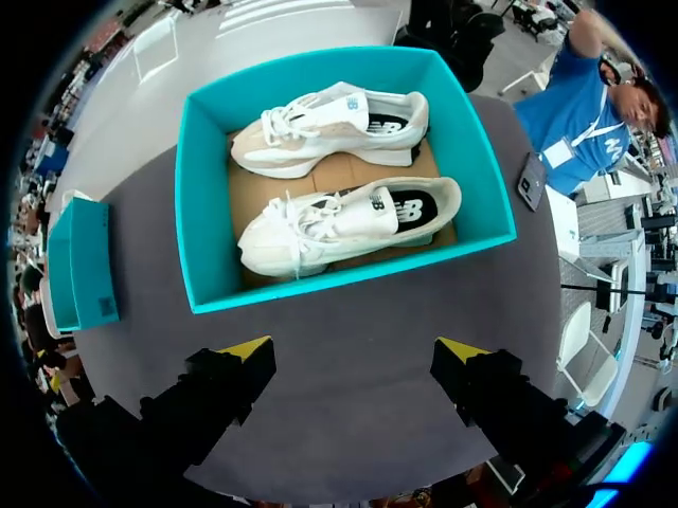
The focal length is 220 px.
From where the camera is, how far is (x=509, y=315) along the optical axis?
0.357 metres

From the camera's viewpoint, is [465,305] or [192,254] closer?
[192,254]

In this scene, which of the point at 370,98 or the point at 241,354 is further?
the point at 370,98

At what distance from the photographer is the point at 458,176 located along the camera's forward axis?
291mm

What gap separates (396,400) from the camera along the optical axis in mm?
341

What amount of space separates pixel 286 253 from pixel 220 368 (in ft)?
0.640

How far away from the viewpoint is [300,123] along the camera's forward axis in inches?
9.15

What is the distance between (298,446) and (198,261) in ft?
1.316

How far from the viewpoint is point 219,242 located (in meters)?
0.268

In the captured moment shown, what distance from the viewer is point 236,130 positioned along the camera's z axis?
1.023 ft

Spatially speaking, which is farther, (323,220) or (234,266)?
(234,266)

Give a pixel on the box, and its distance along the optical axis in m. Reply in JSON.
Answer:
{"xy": [200, 212], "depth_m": 0.225}

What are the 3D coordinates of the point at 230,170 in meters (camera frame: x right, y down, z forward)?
(-0.211, -0.152, 0.315)

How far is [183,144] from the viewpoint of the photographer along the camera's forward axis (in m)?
0.184

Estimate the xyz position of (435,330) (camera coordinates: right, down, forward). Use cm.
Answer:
(13.6, 11.9, 34.5)

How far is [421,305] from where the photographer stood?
34.3 cm

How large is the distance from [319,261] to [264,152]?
165mm

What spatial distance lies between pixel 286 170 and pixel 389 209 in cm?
16.6
